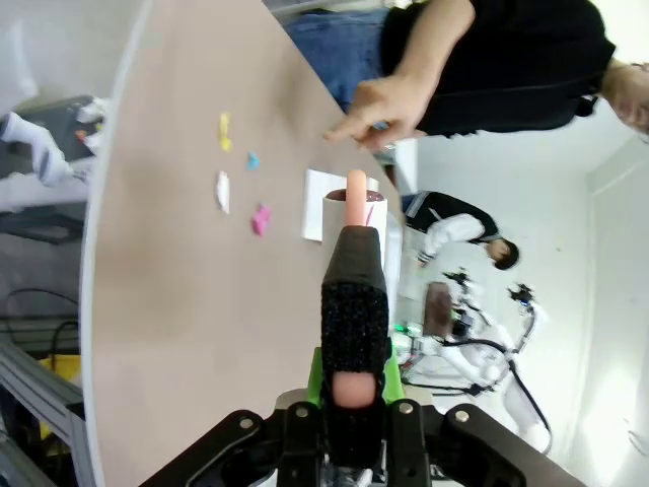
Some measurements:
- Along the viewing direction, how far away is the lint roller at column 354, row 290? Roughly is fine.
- 10 cm
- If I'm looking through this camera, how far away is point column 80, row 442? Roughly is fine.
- 34 cm
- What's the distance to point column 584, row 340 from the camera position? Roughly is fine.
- 305 cm
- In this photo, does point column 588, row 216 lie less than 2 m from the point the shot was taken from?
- nope
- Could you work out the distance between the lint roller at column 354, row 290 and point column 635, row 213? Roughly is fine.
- 324 cm
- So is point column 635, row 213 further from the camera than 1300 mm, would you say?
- yep
